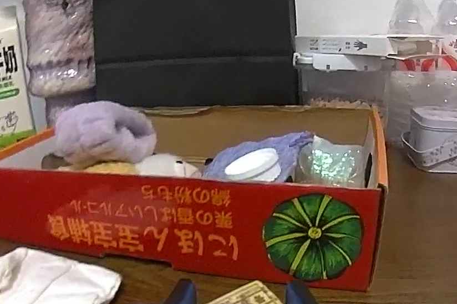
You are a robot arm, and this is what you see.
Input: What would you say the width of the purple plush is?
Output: 0.05 m
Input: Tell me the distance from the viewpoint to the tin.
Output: 0.41 m
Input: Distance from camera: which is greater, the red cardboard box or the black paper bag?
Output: the black paper bag
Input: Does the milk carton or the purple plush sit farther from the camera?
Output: the milk carton
